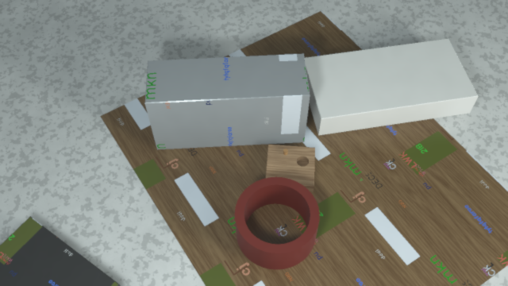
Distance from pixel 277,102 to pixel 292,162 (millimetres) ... 88 mm
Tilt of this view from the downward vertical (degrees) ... 34°
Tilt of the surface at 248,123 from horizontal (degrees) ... 90°
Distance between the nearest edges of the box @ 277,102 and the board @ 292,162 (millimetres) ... 9 mm
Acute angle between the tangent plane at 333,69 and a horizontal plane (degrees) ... 0°
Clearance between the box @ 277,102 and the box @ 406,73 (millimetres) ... 14 mm
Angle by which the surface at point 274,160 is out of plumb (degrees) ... 90°
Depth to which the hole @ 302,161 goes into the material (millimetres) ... 8 mm
